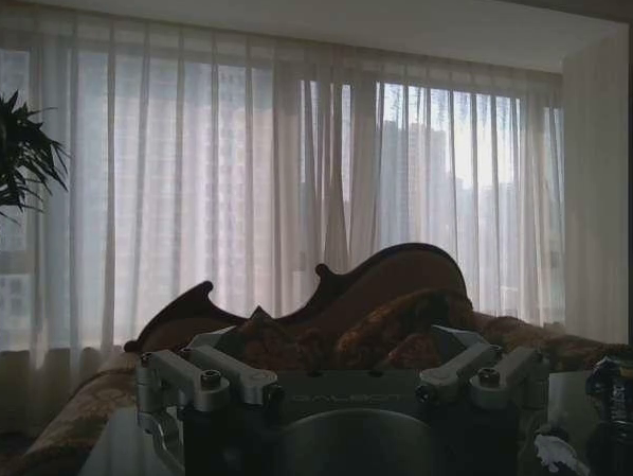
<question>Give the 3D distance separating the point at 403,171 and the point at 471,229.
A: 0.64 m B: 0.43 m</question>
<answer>A</answer>
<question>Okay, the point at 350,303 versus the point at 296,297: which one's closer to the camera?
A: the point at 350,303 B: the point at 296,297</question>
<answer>A</answer>
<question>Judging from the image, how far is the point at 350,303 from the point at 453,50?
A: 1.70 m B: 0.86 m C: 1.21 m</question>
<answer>A</answer>
